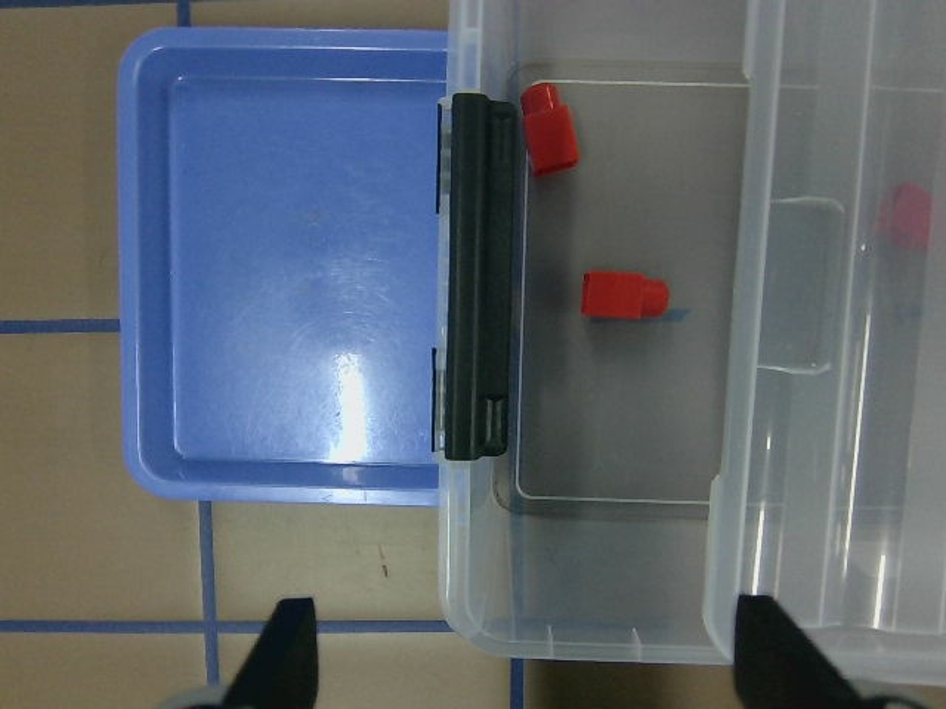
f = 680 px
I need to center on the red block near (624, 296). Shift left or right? right
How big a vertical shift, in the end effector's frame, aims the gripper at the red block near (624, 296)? 2.6 inches up
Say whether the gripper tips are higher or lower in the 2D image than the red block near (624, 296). lower
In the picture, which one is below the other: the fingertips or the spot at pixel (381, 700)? the spot at pixel (381, 700)
